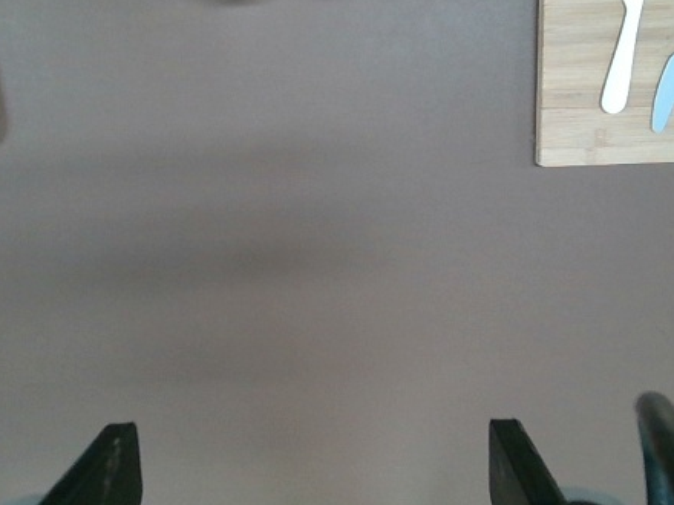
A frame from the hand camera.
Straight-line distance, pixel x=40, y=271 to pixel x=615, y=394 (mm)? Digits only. 615
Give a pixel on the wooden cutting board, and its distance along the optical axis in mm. x=581, y=74, 531 millimeters
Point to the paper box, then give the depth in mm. No paper box in view.
